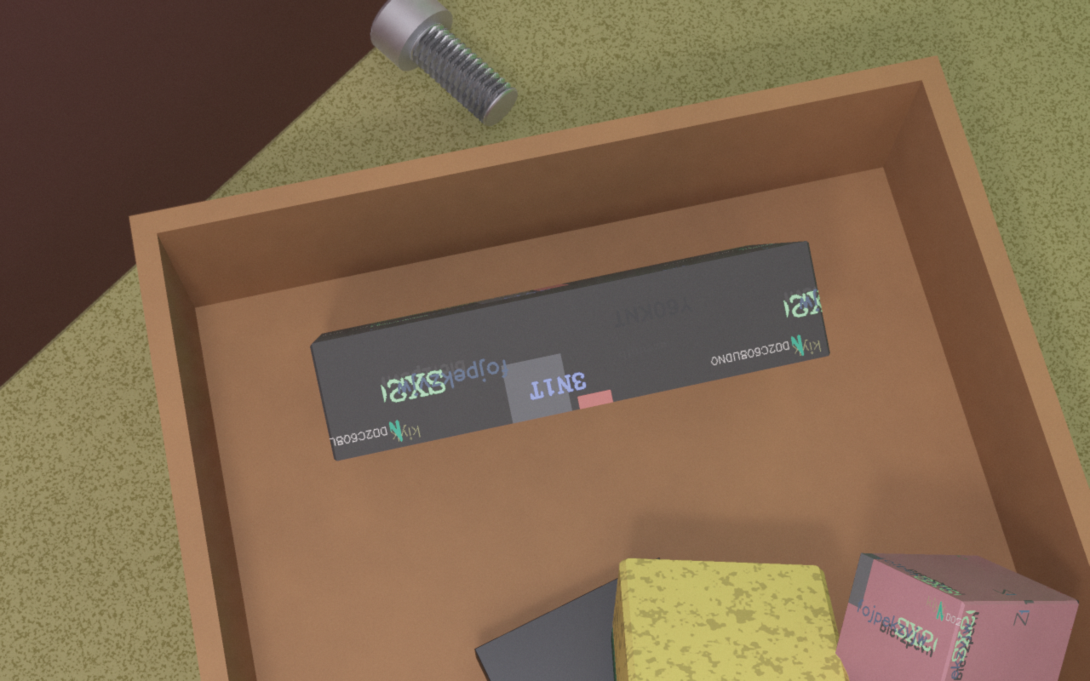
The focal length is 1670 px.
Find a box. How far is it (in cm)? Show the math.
Pixel: (568, 346)
Edge pixels: (321, 399), (818, 293)
Apparent span = √((818 - 321)² + (399 - 293)²) = 508 px
Real span ≈ 17.0 cm
Distance = focal length × real span / apparent span = 1670 × 17.0 / 508 = 55.9 cm
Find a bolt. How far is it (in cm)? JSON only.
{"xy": [441, 56], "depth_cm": 67.6}
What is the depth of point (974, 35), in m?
0.71
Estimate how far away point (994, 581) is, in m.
0.54
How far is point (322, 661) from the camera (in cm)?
61.0
